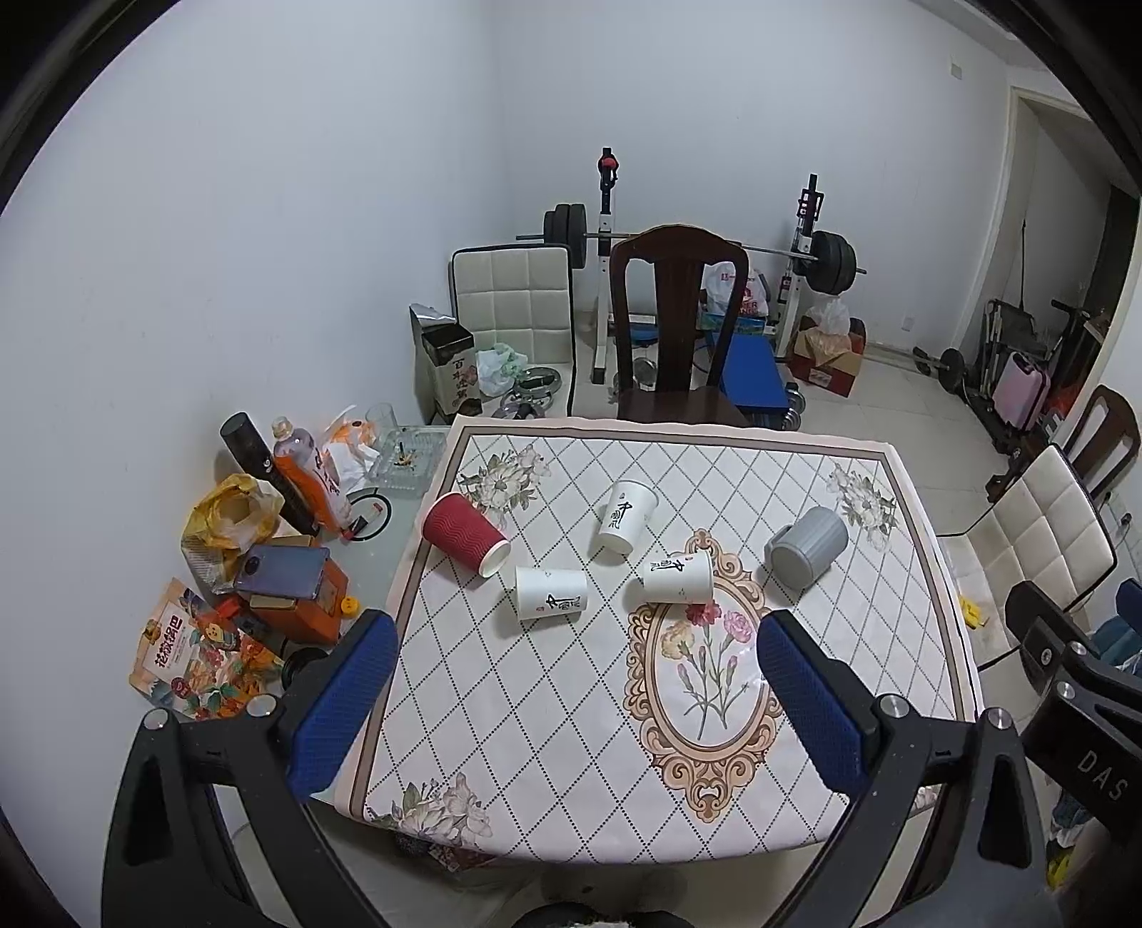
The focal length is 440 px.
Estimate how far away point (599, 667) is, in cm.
51.9
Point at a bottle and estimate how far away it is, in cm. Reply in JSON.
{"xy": [295, 452], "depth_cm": 54.2}
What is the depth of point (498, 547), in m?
0.582
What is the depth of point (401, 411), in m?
1.132
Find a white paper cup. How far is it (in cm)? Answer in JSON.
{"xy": [541, 594], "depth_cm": 52.5}
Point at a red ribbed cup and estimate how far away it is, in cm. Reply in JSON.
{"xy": [454, 527], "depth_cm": 58.3}
